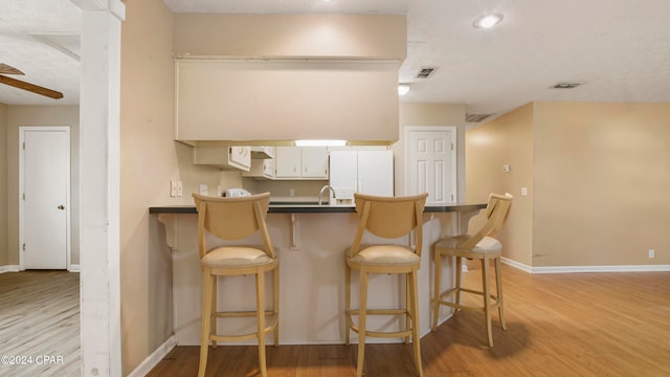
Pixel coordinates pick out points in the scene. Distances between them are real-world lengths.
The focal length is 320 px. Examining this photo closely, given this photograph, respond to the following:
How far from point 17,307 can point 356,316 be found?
3.32m

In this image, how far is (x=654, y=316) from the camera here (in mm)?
2912

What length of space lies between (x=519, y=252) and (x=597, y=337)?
263 centimetres

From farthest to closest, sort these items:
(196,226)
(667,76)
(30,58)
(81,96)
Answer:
(667,76) → (30,58) → (196,226) → (81,96)

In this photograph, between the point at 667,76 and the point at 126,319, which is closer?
the point at 126,319

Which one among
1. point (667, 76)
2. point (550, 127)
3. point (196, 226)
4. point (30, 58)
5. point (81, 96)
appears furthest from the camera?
point (550, 127)

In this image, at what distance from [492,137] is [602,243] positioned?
7.63 ft

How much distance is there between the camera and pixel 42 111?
466 centimetres

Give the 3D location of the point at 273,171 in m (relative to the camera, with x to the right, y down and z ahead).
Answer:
(-0.99, -0.28, 5.21)

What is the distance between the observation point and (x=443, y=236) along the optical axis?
2596 millimetres

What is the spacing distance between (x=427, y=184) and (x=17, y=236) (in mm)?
6046

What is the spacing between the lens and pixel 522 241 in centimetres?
488

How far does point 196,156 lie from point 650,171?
6.15m

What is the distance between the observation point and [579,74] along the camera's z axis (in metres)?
3.67

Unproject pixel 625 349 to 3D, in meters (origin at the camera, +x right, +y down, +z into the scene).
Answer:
(2.06, 1.14, 2.28)

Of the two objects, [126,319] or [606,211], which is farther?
[606,211]

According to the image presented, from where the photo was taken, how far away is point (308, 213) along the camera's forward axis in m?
2.10

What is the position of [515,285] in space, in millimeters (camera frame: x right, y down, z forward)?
(2241, 1202, 3988)

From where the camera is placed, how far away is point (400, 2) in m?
2.35

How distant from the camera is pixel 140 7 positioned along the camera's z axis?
6.48ft

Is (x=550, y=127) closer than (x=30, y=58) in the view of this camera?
No

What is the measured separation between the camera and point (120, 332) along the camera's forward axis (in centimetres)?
173

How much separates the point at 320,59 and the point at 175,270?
1931 millimetres
